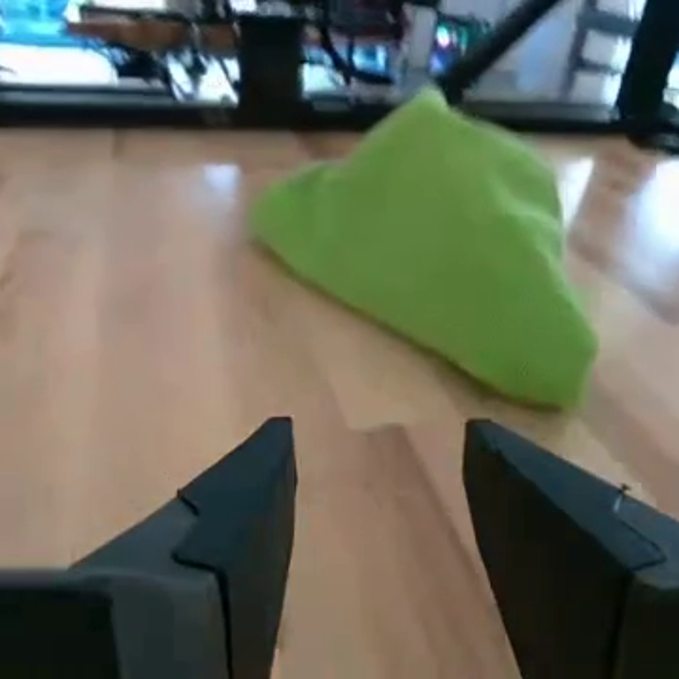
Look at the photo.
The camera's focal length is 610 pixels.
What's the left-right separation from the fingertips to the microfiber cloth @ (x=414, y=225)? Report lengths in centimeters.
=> Just about 2.5 cm to the right.
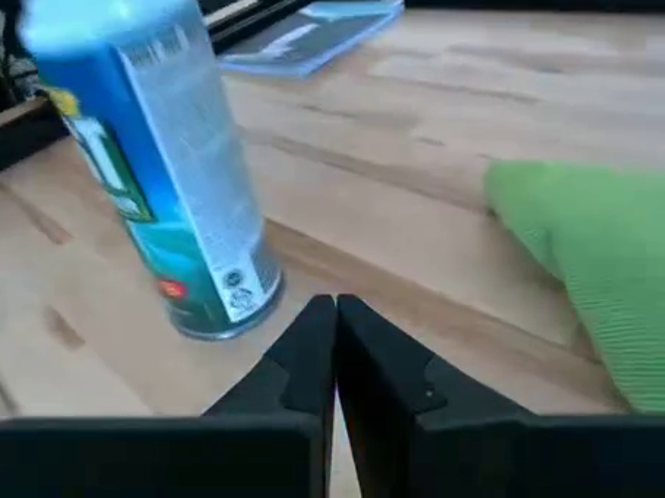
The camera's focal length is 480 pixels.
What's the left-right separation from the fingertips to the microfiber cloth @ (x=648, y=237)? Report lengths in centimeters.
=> Just about 13.7 cm to the right.
